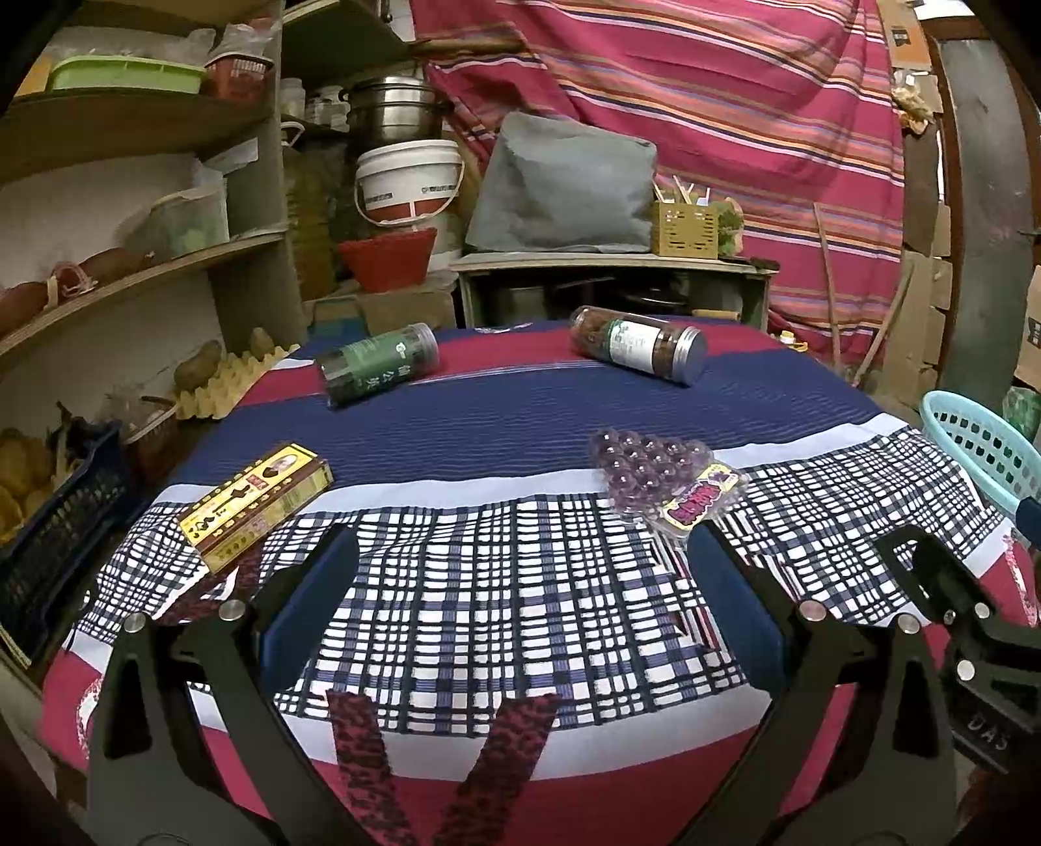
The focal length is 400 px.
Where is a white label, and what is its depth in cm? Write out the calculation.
Location: (630, 341)
Endpoints: (628, 367), (636, 322)
Span in the image = √((636 − 628)² + (367 − 322)²) = 46 px
Real span ≈ 4.6 cm
Depth = focal length × real span ÷ span in the image = 400 × 4.6 ÷ 46 = 40.0 cm
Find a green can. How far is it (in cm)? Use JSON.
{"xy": [370, 365], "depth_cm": 38.7}
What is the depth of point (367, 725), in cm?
12.0
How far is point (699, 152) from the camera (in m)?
0.972
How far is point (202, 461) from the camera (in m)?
0.301
